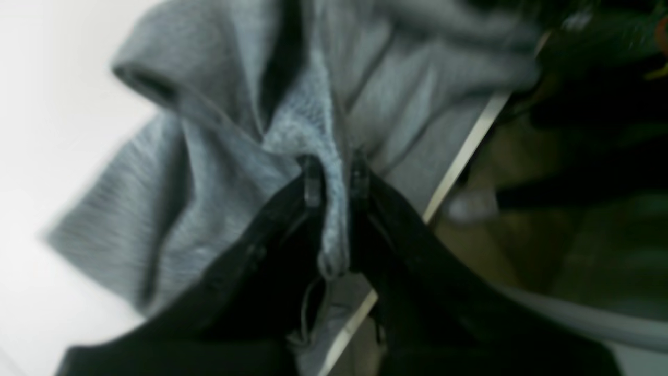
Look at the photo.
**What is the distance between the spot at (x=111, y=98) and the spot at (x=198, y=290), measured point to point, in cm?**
Around 15.9 cm.

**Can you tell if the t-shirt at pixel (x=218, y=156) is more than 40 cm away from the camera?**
No

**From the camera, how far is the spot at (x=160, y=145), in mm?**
Looks like 157 mm.

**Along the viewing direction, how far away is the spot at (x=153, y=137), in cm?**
It's roughly 15.7 cm from the lens.

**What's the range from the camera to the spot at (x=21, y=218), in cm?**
I'd estimate 14.6 cm.

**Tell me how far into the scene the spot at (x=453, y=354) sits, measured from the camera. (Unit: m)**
Roughly 0.039 m from the viewpoint.

